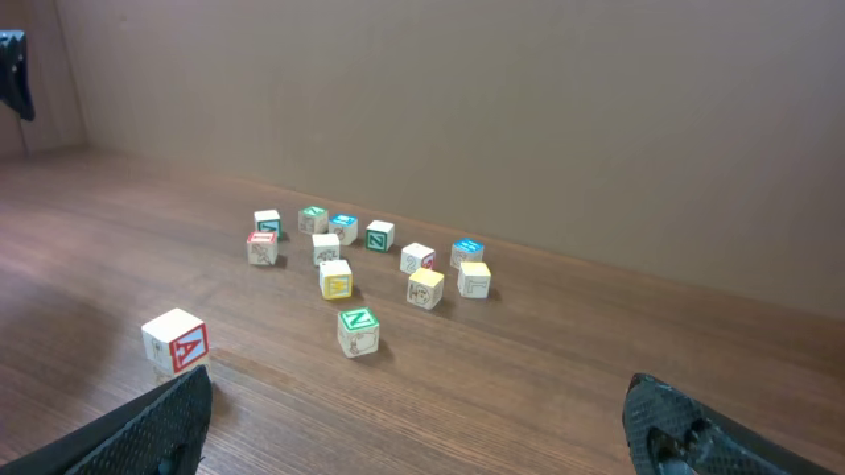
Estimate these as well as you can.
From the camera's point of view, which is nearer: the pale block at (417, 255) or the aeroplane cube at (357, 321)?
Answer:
The aeroplane cube
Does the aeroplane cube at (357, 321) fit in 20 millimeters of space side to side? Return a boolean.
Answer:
False
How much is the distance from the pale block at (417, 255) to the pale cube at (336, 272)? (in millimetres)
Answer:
105 millimeters
